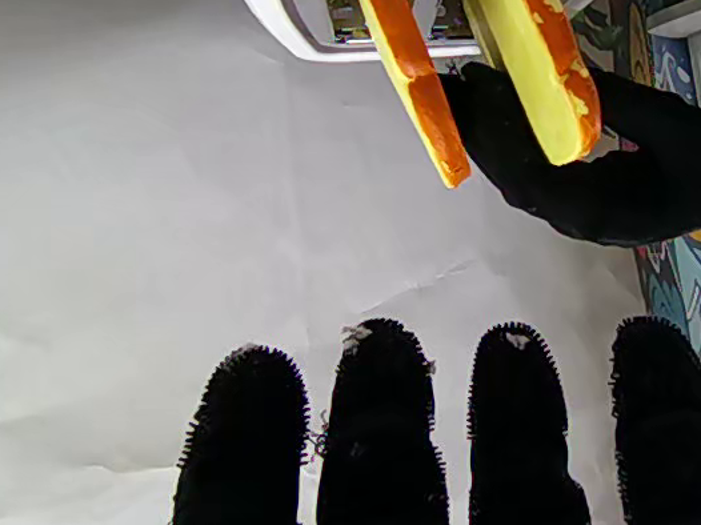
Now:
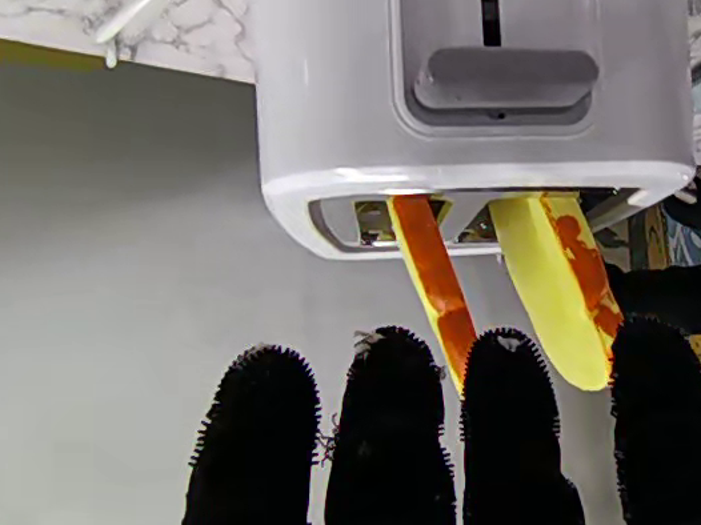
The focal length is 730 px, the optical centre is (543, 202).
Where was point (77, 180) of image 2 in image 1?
[45, 9]
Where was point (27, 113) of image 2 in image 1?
out of view
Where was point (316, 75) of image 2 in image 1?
out of view
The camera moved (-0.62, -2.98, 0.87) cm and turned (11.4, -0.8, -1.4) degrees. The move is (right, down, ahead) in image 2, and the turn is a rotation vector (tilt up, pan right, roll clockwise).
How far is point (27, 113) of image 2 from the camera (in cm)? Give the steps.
In image 1: out of view, so can't triangulate
Depth by eye ≈ 63.3 cm
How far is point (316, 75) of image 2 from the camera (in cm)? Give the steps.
In image 1: out of view, so can't triangulate
Depth by eye ≈ 18.9 cm
